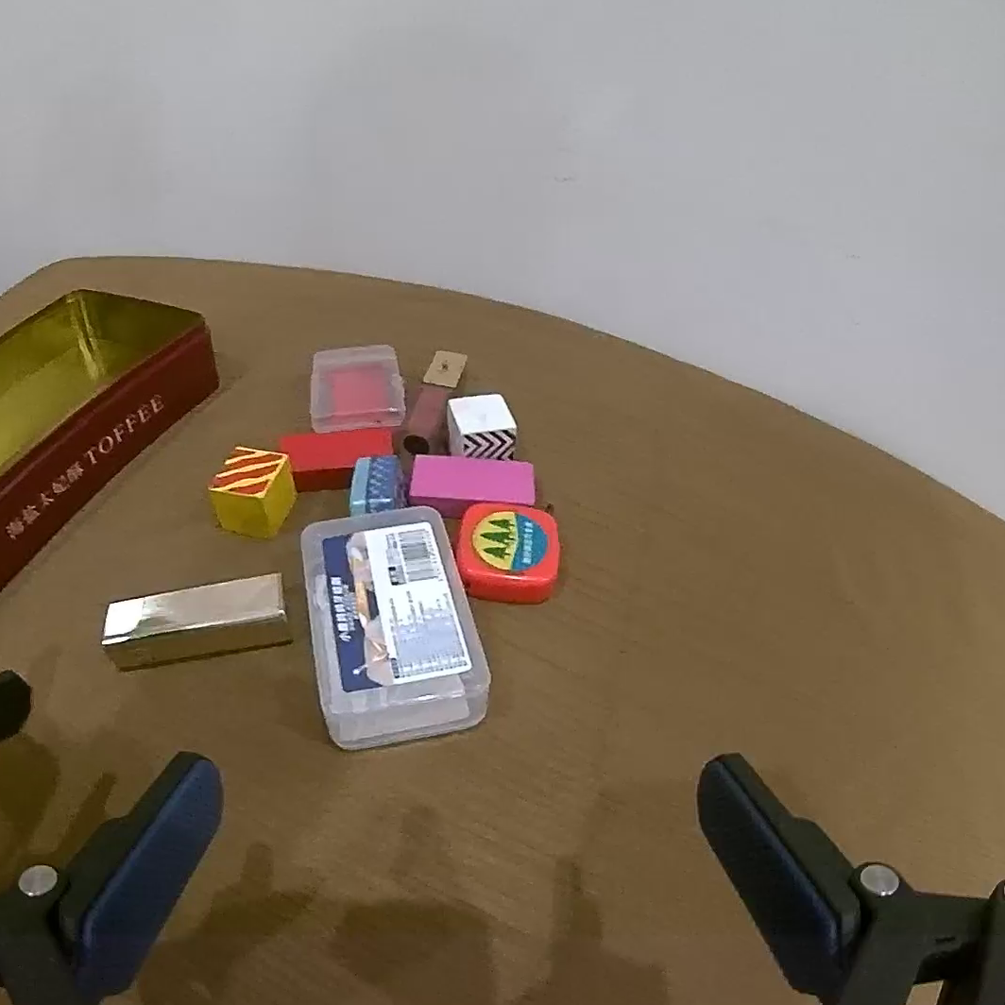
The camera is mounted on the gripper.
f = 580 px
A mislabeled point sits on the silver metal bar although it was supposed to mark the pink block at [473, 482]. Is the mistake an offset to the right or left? Left
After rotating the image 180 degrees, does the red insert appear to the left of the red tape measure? No
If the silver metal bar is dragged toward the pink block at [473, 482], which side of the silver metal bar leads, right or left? Right
